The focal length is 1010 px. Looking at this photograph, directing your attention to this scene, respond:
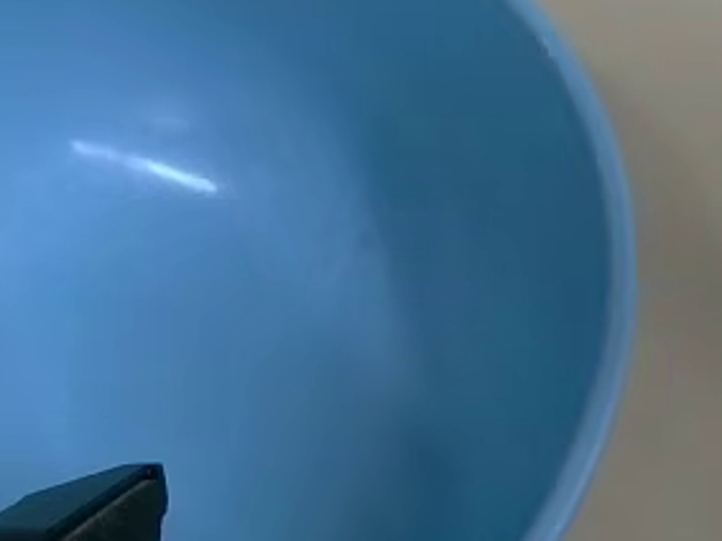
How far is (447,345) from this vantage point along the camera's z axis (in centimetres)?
15.2

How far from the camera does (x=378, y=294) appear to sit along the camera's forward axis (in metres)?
0.165

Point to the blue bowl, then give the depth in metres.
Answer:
(90,302), 0.176 metres

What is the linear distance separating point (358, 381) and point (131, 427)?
0.038 meters

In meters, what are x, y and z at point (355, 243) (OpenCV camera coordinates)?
(-0.001, -0.004, 0.170)

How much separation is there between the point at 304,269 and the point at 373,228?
0.015m

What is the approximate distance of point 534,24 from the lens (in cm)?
13.2

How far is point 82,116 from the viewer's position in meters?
0.185

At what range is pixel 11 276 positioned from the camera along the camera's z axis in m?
0.178

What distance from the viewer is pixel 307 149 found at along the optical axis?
7.01 inches

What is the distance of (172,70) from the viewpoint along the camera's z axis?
18.3 cm

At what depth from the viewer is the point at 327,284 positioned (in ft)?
0.561

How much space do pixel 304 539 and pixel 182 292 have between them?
0.168ft

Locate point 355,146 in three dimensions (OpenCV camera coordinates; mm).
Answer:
(-1, -20, 172)
